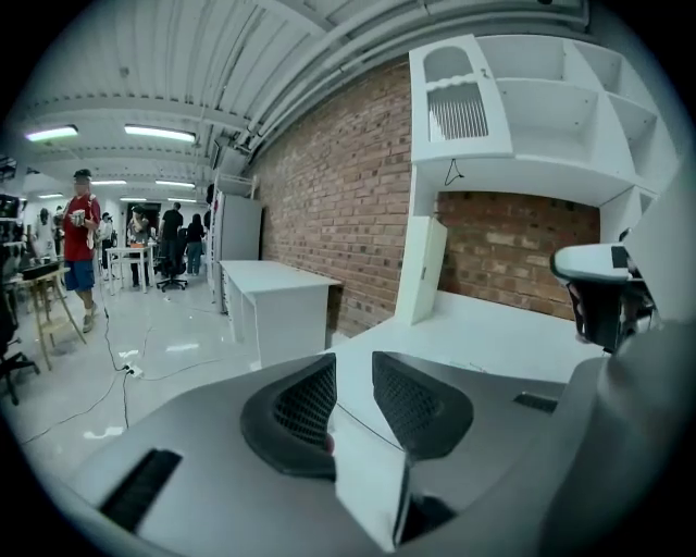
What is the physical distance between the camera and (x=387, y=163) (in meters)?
0.813

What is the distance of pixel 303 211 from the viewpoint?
1.347m

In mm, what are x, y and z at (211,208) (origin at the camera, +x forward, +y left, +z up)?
(1763, 1874, 939)

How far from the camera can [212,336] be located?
1.285 meters

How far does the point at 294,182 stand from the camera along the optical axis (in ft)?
4.738

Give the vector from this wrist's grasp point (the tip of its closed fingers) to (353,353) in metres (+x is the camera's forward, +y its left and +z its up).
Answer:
(0.205, -0.003, -0.101)

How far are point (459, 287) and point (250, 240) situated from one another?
2138mm

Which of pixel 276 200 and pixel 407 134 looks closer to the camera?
pixel 407 134

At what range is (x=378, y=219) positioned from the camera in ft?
2.925

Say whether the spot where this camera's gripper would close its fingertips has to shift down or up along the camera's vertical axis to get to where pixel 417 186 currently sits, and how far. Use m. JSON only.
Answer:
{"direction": "up", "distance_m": 0.340}

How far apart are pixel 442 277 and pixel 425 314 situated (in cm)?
23.3

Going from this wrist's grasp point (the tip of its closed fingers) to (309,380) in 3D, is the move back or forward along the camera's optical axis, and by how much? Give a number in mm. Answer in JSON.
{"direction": "back", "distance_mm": 31}

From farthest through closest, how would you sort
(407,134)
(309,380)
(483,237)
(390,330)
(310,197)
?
(310,197), (407,134), (483,237), (390,330), (309,380)

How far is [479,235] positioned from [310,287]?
0.865m

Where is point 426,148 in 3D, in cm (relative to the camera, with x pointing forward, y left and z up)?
(39.7, -23.8, 39.2)

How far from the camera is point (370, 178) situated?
2.947ft

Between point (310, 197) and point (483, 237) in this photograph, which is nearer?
point (483, 237)

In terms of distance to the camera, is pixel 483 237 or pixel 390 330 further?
pixel 483 237

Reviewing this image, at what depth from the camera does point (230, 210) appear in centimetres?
158.6

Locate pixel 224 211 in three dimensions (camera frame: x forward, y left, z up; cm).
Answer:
(154.6, 142.1, 74.9)

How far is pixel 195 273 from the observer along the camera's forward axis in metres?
2.571

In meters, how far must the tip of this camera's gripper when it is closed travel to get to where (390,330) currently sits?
0.348

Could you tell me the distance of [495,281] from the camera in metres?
0.535

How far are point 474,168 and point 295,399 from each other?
64.5 cm

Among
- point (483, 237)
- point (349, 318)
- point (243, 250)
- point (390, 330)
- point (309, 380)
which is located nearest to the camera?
point (309, 380)

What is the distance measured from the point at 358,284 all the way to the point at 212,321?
69.91 inches

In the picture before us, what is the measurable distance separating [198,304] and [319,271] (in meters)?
2.025
